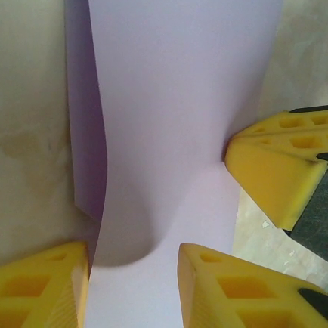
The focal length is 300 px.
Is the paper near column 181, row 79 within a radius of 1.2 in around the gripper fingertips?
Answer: No
